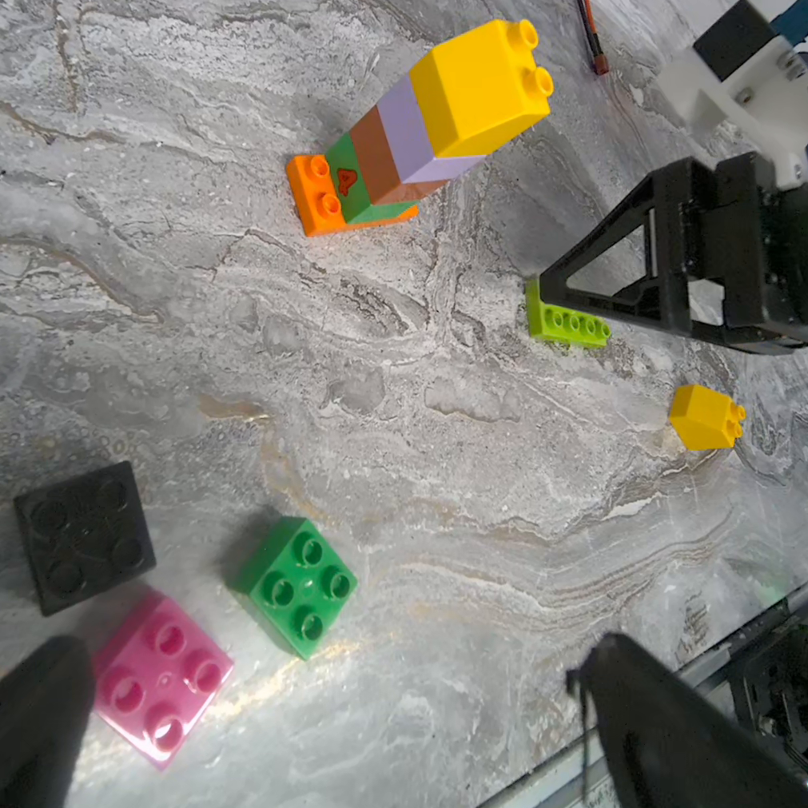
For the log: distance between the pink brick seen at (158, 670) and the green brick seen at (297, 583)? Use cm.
About 4.9 centimetres, straight-line.
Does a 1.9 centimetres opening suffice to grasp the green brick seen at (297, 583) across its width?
nope
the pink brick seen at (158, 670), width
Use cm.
3.5 centimetres
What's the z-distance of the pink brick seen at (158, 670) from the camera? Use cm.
Roughly 15.9 centimetres from the viewpoint.
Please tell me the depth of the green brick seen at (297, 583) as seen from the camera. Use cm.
Roughly 18.6 centimetres.
